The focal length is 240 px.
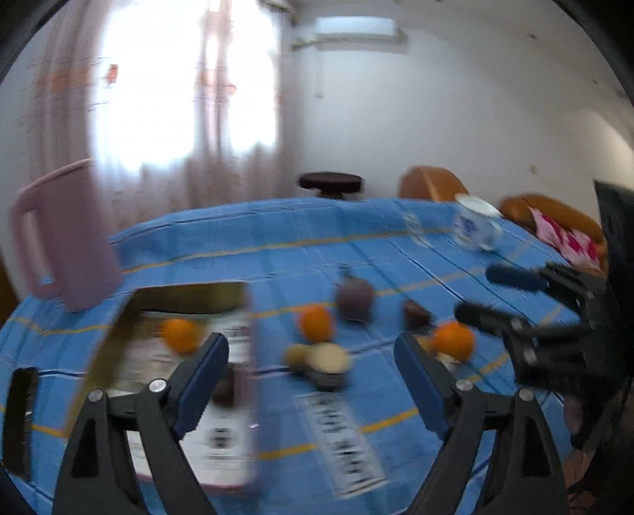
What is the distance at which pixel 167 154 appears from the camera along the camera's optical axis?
974 millimetres

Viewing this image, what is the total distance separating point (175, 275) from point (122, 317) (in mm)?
145

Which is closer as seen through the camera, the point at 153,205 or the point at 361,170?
the point at 153,205

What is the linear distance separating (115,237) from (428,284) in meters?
0.571

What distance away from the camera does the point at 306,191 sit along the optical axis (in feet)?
8.288

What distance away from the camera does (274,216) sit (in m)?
0.425

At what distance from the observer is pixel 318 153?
238.5 centimetres

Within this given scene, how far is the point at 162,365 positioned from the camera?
19.3cm

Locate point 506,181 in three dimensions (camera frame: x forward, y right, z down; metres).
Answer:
(1.942, 2.247, -1.021)

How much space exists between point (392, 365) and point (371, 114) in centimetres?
257.5

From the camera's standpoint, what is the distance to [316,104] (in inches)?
83.53

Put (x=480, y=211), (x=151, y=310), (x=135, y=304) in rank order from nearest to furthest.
(x=135, y=304)
(x=151, y=310)
(x=480, y=211)

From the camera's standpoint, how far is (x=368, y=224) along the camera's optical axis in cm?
45.1

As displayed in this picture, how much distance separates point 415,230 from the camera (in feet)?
1.530

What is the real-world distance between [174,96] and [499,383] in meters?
1.526

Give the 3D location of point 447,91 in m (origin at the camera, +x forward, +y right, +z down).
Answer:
(1.679, 1.426, -1.861)
